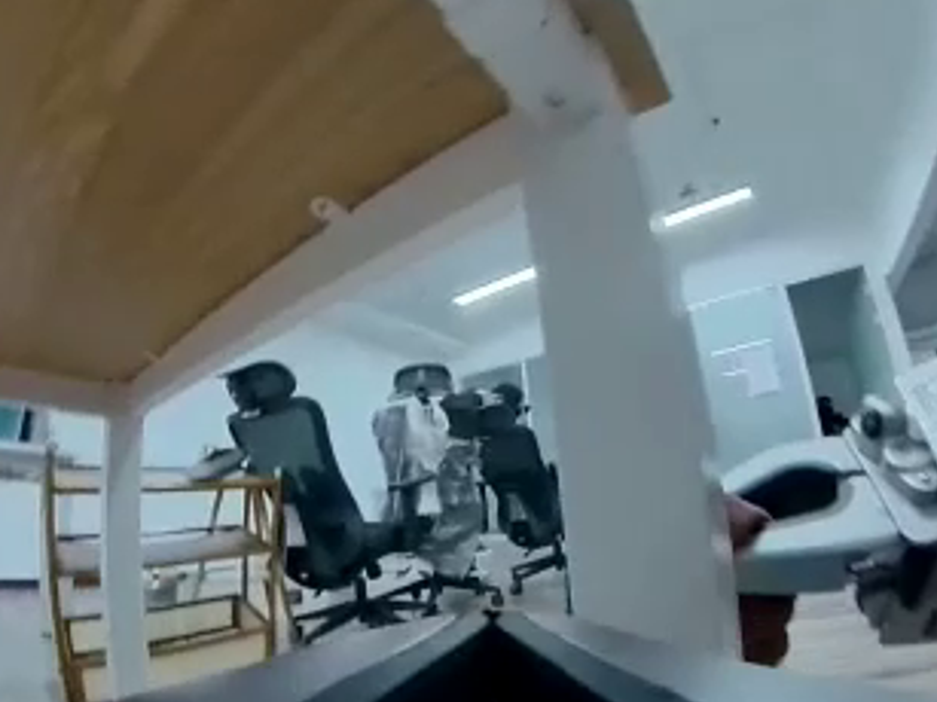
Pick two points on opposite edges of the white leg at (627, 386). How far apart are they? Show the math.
Real size: about 5.3 cm
Edge pixels: (554, 396), (699, 378)
Apparent size = sqrt((699 - 554)^2 + (396 - 378)^2) = 146 px
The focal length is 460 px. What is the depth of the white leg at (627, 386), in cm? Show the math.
Depth = focal length * real size / apparent size = 460 * 5.3 / 146 = 16.7 cm
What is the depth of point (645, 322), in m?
0.157
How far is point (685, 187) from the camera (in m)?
4.621
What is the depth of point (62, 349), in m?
0.434
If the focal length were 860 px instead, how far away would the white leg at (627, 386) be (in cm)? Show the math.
Depth = focal length * real size / apparent size = 860 * 5.3 / 146 = 31.2 cm
